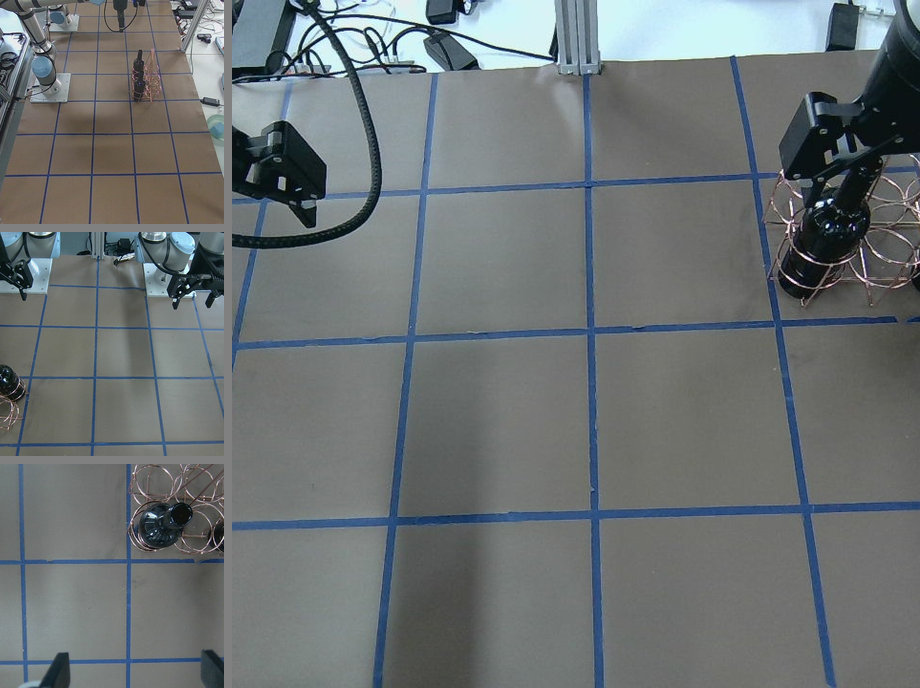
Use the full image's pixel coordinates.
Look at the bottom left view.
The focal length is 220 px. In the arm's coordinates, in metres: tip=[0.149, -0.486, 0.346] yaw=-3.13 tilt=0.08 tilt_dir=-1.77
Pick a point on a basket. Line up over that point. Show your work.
Basket: at (190, 492)
Going straight down, the gripper lands at: (121, 598)
Gap right in the picture ≈ 0.165 m
Gap up in the picture ≈ 0.245 m
Picture right, in the arm's axes = (cos(yaw), sin(yaw)) = (cos(-3.13), sin(-3.13)) = (-1.000, -0.012)
Picture up, in the arm's axes = (-sin(yaw), cos(yaw)) = (0.012, -1.000)
Move = gap right × picture right + gap up × picture up = 0.165 × (-1.000, -0.012) + 0.245 × (0.012, -1.000) = (-0.162, -0.247) m
New position = tip + move = (0.149, -0.486) + (-0.162, -0.247) = (-0.013, -0.733) m
Length of the move = √((-0.162)² + (-0.247)²) = 0.295 m
Lined up before the move (within 0.02 m)? 0.295 ≥ 0.02, so no
